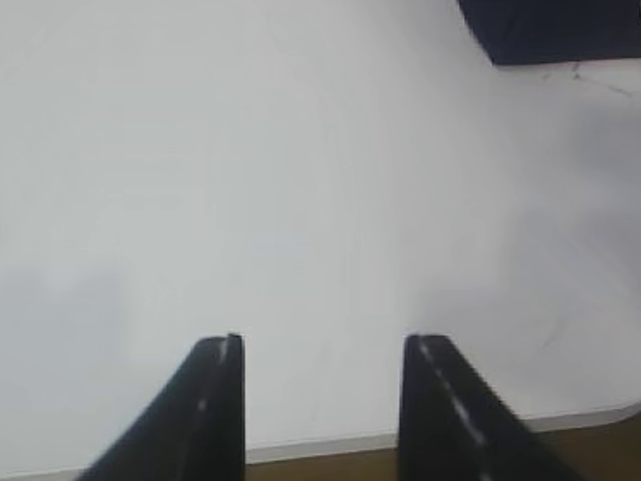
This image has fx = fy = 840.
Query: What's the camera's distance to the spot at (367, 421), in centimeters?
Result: Roughly 35.2 centimeters.
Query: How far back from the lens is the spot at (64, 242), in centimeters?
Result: Somewhere near 40.1 centimeters.
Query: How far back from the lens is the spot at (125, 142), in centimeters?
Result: Looks like 42.9 centimeters.
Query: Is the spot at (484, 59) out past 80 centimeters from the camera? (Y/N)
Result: N
